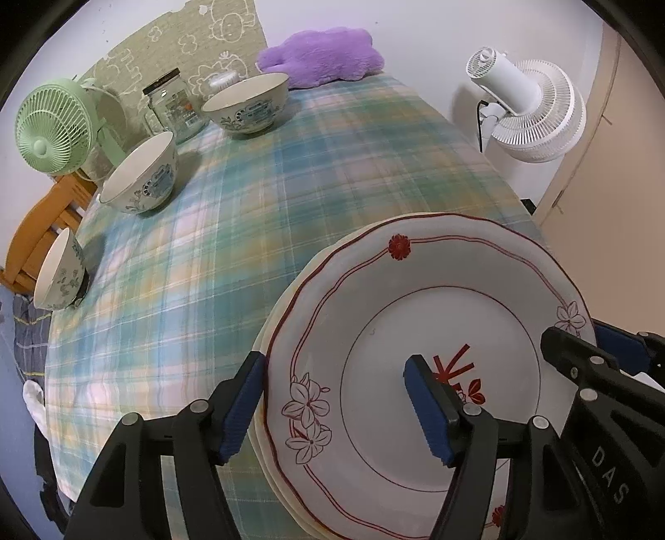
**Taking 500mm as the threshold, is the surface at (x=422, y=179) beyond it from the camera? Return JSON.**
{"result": false}

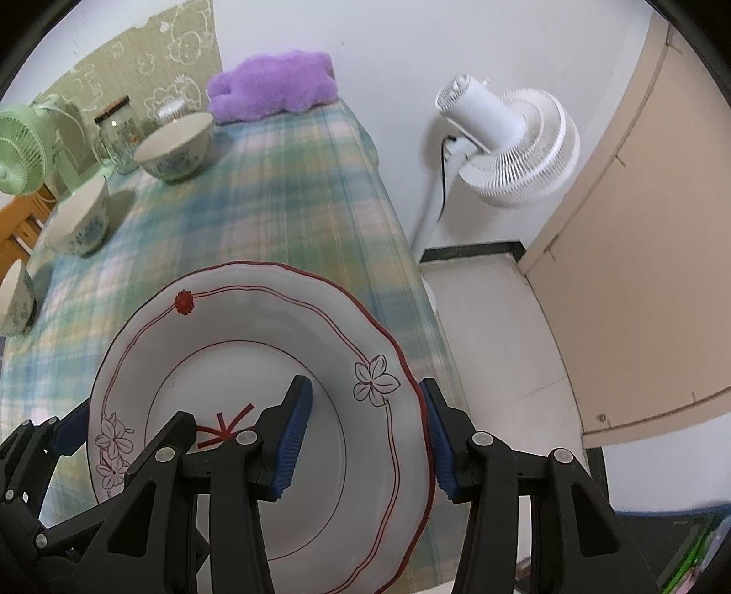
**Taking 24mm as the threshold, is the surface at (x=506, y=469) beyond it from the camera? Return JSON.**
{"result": true}

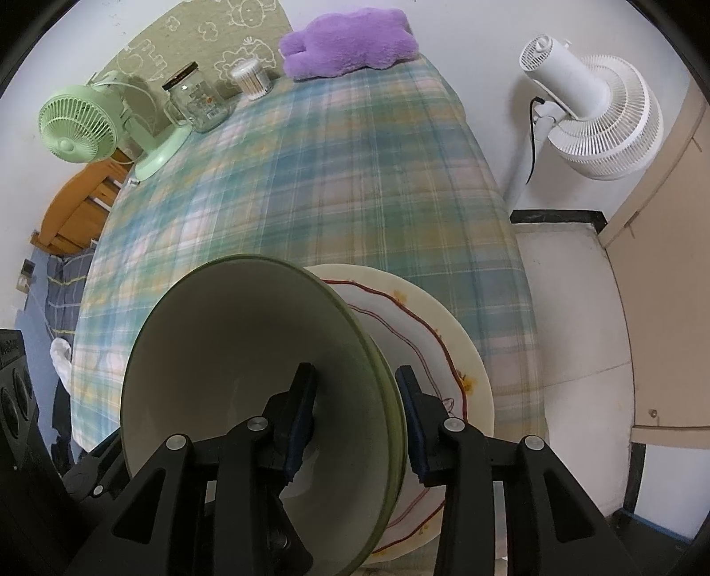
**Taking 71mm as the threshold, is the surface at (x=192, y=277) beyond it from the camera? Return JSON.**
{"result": true}

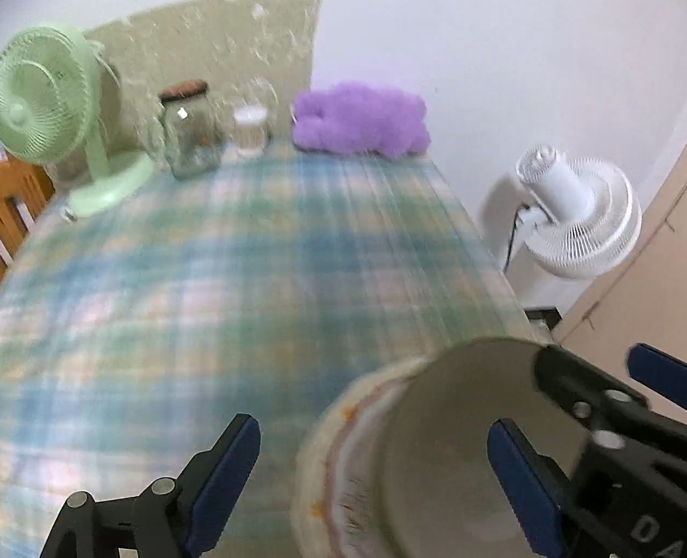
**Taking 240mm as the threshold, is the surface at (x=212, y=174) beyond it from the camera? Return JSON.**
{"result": true}

